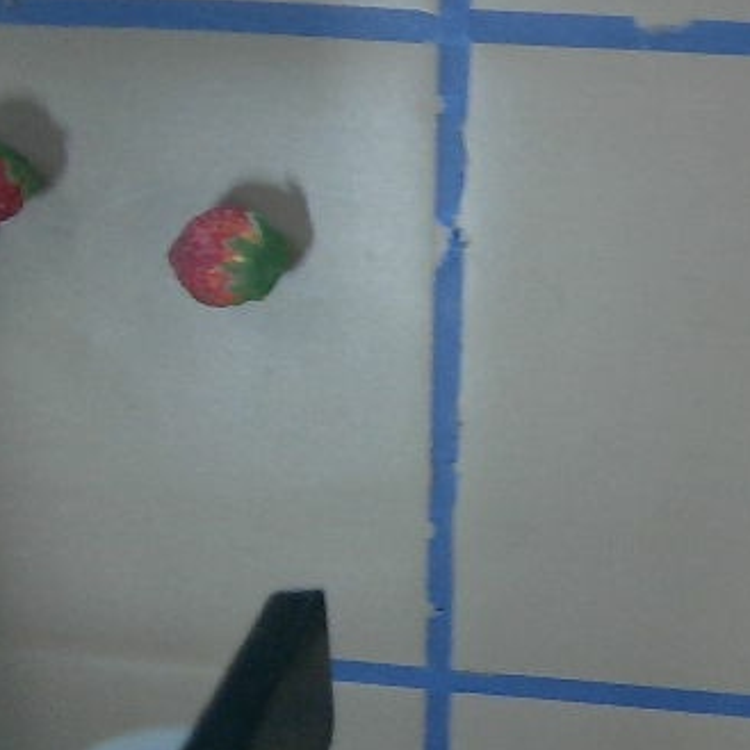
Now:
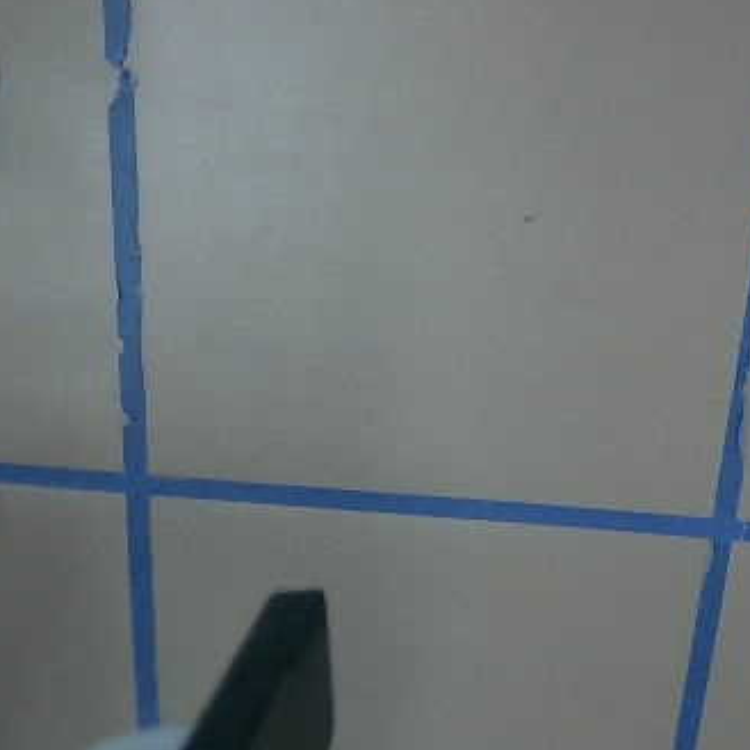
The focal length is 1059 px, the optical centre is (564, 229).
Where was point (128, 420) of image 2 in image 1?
[434, 611]
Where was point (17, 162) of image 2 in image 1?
[328, 332]
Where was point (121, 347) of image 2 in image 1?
[432, 532]
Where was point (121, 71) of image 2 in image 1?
[452, 231]
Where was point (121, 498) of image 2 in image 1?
[421, 694]
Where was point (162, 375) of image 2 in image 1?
[477, 561]
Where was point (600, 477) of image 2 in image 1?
out of view
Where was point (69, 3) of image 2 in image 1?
[397, 157]
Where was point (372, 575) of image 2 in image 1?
out of view
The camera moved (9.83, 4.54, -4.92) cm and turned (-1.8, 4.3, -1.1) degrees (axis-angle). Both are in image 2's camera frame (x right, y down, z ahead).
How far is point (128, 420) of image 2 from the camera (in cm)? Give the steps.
In image 1: (434, 611)
Lens distortion: small
Corrected for the turn = (434, 611) rotated by (1.8, -4.3, 1.1) degrees = (347, 575)
Parallax in x = 347 - 128 = 219 px
Pixels from centre = 347 - 564 = -217 px
Depth = (focal length * move right - pixels from centre * move ahead) / parallax = (1059 * 9.83 - (-217) * (-4.92)) / 219 = (10409.97 - 1067.64) / 219 = 9342.33 / 219 = 42.7 cm
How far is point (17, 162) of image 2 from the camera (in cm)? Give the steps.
In image 1: (328, 332)
Lens distortion: small
Corrected for the turn = (328, 332) rotated by (1.8, -4.3, 1.1) degrees = (242, 295)
Parallax in x = 242 - 17 = 225 px
Pixels from centre = 242 - 564 = -322 px
Depth = (focal length * move right - pixels from centre * move ahead) / parallax = (1059 * 9.83 - (-322) * (-4.92)) / 225 = (10409.97 - 1584.24) / 225 = 8825.73 / 225 = 39.2 cm
